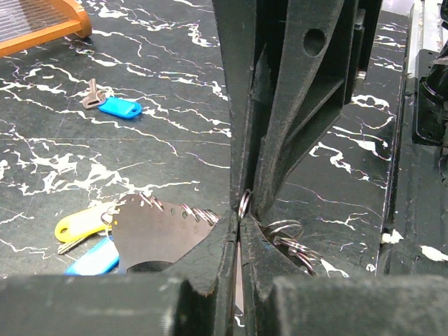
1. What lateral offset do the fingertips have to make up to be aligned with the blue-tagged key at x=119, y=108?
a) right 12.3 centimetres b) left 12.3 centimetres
b
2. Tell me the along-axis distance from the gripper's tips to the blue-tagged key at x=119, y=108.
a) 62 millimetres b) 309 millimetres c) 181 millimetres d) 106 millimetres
c
